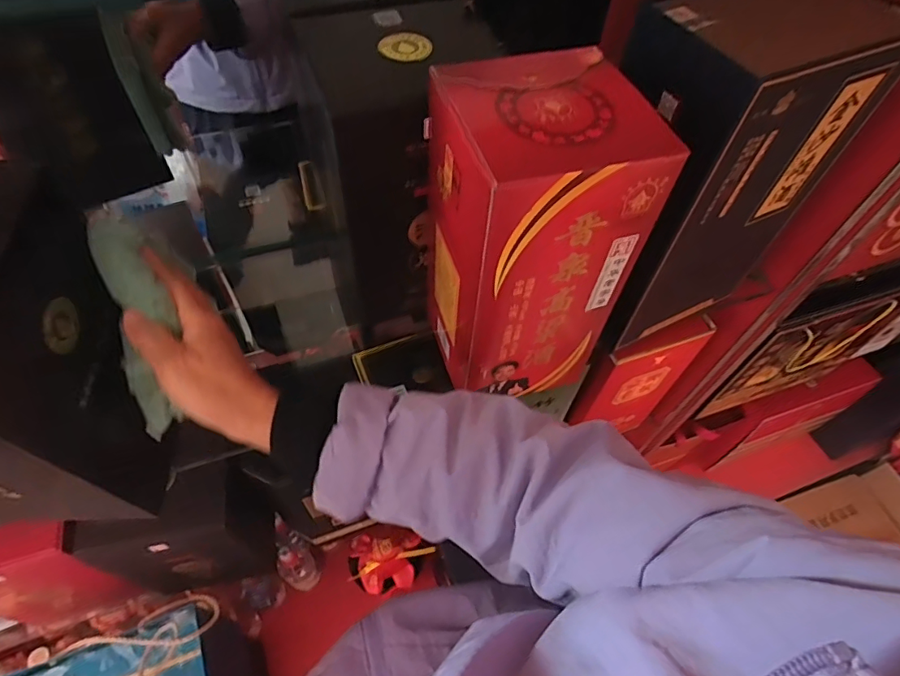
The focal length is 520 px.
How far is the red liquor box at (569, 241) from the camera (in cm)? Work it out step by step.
Opposite edges: (564, 49), (562, 386)
Real span ≈ 27.6 cm
Span in the image = √((564 − 562)² + (386 − 49)²) = 337 px
Distance = focal length × real span ÷ span in the image = 520 × 27.6 ÷ 337 = 42.6 cm
